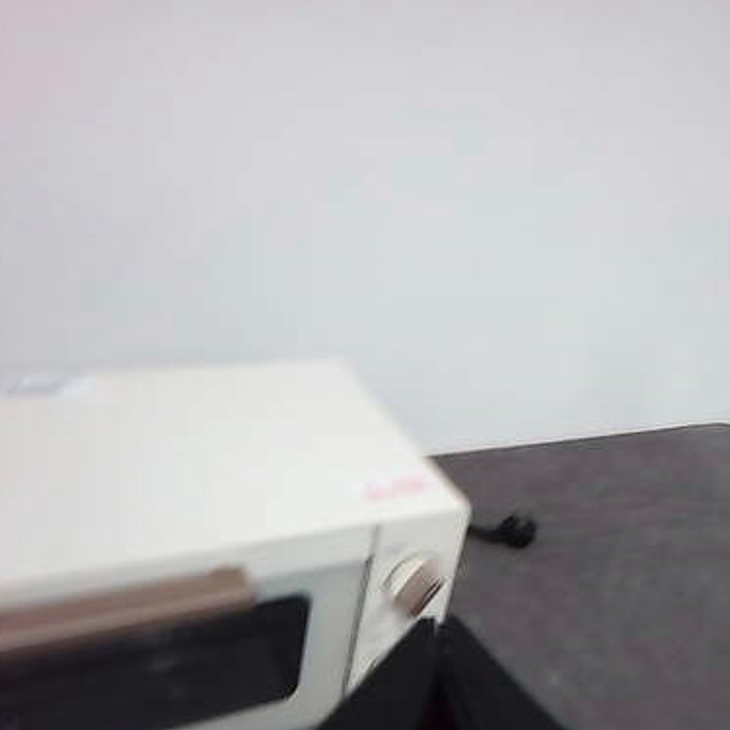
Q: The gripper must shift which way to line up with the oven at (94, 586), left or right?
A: left
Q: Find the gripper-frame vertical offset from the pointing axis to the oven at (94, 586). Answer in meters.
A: Move 0.135 m down.
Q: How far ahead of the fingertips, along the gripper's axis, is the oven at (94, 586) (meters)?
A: 0.281 m more.
